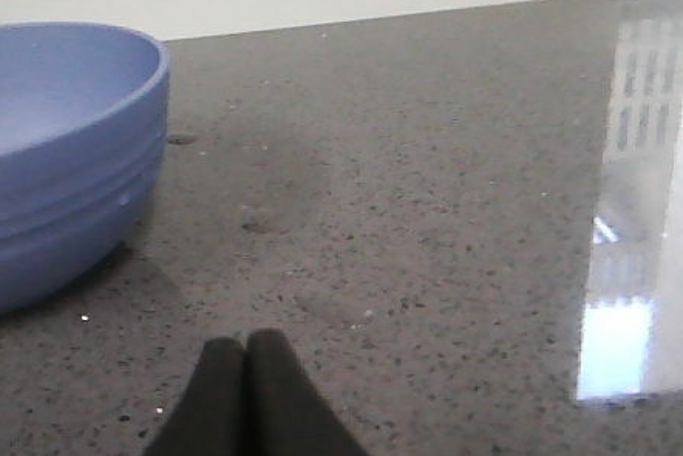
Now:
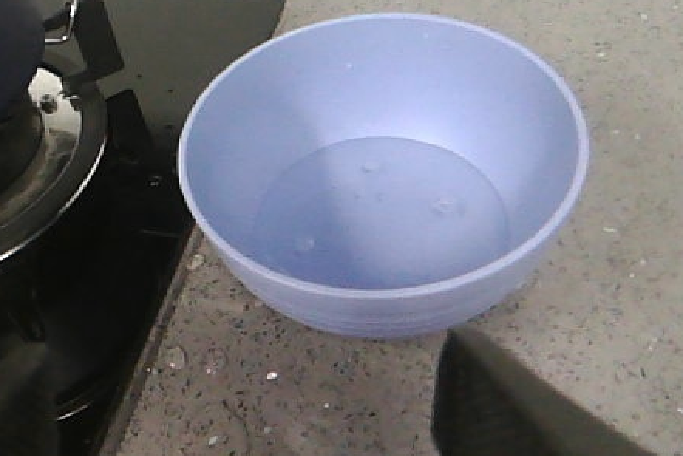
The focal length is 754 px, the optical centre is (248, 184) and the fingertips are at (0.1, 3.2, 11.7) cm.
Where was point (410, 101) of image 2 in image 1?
[19, 113]
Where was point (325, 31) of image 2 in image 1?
out of view
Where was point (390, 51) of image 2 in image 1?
[1, 67]
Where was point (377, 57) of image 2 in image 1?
out of view
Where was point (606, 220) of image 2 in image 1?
[240, 202]
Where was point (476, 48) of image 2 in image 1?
[81, 45]
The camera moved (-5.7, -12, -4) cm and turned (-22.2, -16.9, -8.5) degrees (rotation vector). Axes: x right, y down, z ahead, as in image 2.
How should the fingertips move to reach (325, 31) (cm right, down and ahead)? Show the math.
Match in image 1: out of view, so can't triangulate
Estimated depth ≈ 33.0 cm
Right of the camera = (x - centre x) * depth / focal length = (325 - 248) * 33.0 / 754 = 3.4 cm
Down from the camera = (y - centre y) * depth / focal length = (31 - 184) * 33.0 / 754 = -6.7 cm
From the fingertips = (right, down, depth) - fingertips = (3.4, -6.7, 33.0) - (0.1, 3.2, 11.7) = (3.3, -9.9, 21.3) cm
Between the fingers? no
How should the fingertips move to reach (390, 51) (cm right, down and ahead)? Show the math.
Match in image 1: (1, 67)
Lens distortion: small
Without the rotation = (1, 67) rotated by (22.2, 16.9, 8.5) degrees = (259, -279)
Disparity in y = -279 - 51 = -330 px
Pixels from centre = -279 - 184 = -463 px
Depth = (focal length * move down - pixels from centre * move ahead) / disparity = (754 * (-12) - (-463) * (-4)) / (-330) = (-9048 - 1852) / (-330) = -10900 / (-330) = 33.0 cm
Right of the camera = (x - centre x) * depth / focal length = (390 - 248) * 33.0 / 754 = 6.2 cm
Down from the camera = (y - centre y) * depth / focal length = (51 - 184) * 33.0 / 754 = -5.8 cm
From the fingertips = (right, down, depth) - fingertips = (6.2, -5.8, 33.0) - (0.1, 3.2, 11.7) = (6.1, -9.0, 21.3) cm
Between the fingers? no
